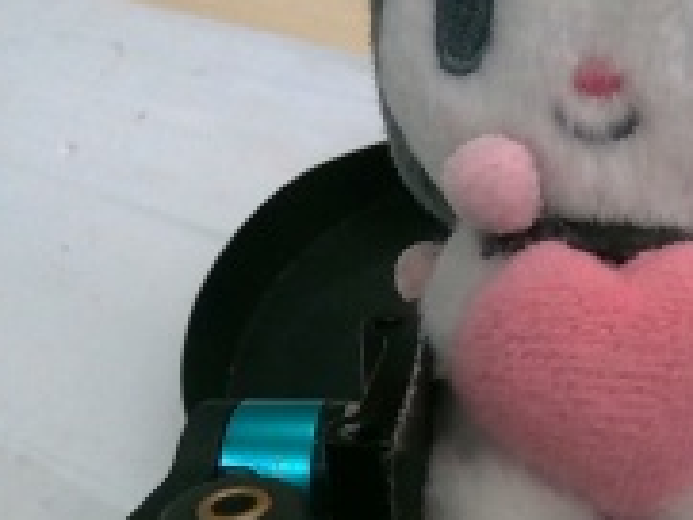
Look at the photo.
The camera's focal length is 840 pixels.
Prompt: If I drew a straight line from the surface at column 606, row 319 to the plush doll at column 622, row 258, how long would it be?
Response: 12 millimeters

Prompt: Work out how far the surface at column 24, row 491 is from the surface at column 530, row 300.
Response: 247 millimeters

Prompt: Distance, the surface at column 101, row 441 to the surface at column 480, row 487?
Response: 229 millimeters

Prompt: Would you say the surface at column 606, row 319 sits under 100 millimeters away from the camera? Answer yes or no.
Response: Yes

